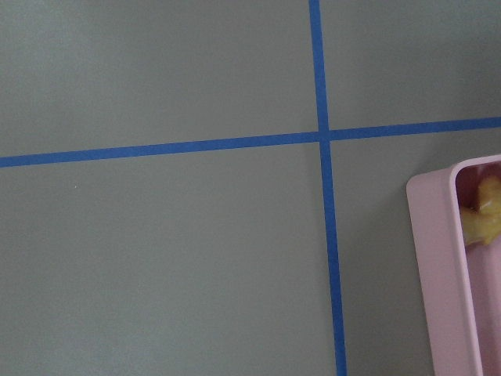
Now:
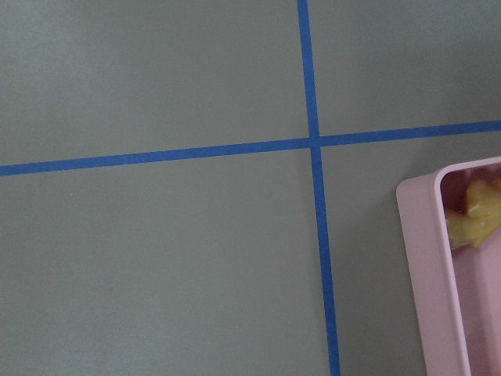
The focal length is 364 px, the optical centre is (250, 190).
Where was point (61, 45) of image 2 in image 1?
[67, 34]
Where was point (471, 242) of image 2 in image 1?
[483, 239]
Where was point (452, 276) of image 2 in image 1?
[466, 273]
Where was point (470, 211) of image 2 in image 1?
[482, 207]
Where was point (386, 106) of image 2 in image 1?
[397, 100]
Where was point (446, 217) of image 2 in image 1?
[460, 213]
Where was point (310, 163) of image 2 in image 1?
[319, 157]
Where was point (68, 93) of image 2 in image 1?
[73, 83]
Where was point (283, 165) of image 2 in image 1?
[292, 159]
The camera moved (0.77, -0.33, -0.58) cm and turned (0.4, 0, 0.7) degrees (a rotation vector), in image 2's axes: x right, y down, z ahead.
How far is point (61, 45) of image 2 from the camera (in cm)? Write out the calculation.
In image 1: (67, 34)
Lens distortion: small
Corrected for the turn = (67, 34) rotated by (-0.4, 0, -0.7) degrees = (66, 39)
Parallax in y = 39 - 45 = -6 px, too small to triangulate
Estimated depth: about 36.3 cm
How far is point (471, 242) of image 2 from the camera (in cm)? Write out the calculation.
In image 1: (483, 239)
Lens distortion: small
Corrected for the turn = (483, 239) rotated by (-0.4, 0, -0.7) degrees = (484, 239)
Parallax in x = 484 - 471 = 13 px
Pixels from centre = 484 - 250 = 234 px
Depth = (focal length * move right - pixels from centre * move ahead) / parallax = (364 * 0.77 - 234 * (-0.58)) / 13 = (280.28 - (-135.72)) / 13 = 416 / 13 = 32.0 cm
